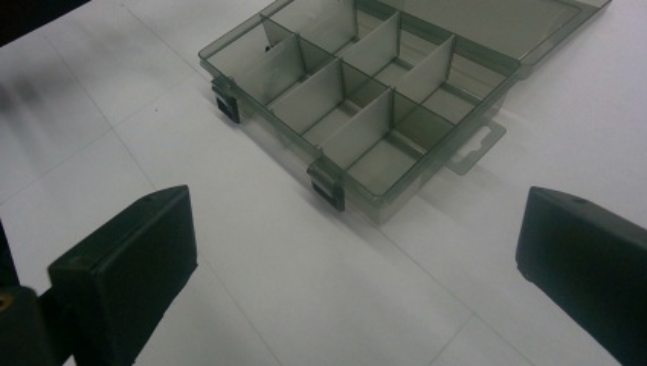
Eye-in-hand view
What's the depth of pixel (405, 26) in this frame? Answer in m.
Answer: 0.253 metres.
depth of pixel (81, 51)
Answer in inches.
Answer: 14.7 inches.
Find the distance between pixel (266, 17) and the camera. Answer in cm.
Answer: 27.4 centimetres.
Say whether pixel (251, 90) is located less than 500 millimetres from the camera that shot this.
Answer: Yes.
